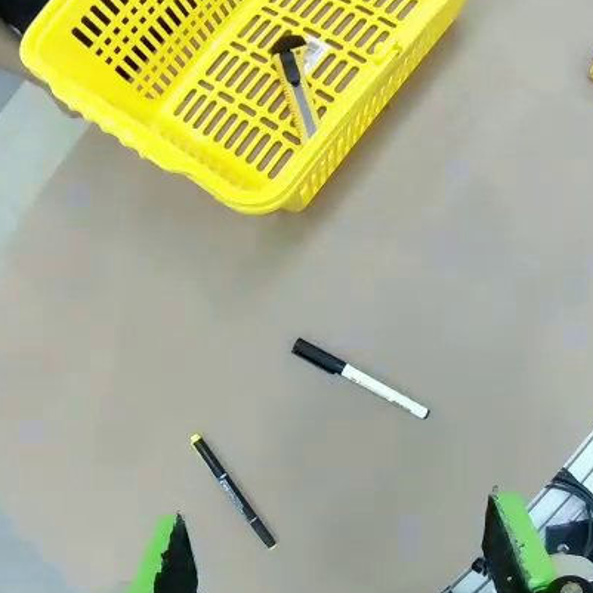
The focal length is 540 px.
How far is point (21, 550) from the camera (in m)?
1.496
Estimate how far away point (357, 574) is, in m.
0.485
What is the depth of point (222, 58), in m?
0.479
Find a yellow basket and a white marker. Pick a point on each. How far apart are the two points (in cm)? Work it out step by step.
Yellow basket: at (173, 71), depth: about 47.0 cm
White marker: at (305, 349), depth: about 47.6 cm
Offset in the image plane: about 30.5 cm
Depth offset = 47.6 - 47.0 = 0.6 cm
Total distance = sqrt(offset in the image plane^2 + depth offset^2) = sqrt(30.5^2 + 0.6^2) = 30.5 cm
